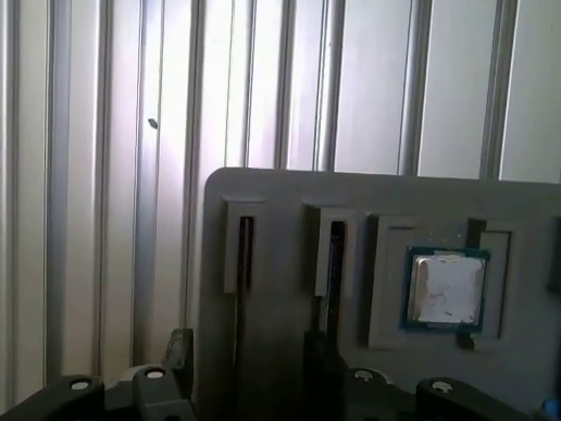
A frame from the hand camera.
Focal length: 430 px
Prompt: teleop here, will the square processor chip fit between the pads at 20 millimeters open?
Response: no

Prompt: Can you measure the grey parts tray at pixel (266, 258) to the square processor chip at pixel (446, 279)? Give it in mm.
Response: 76 millimeters

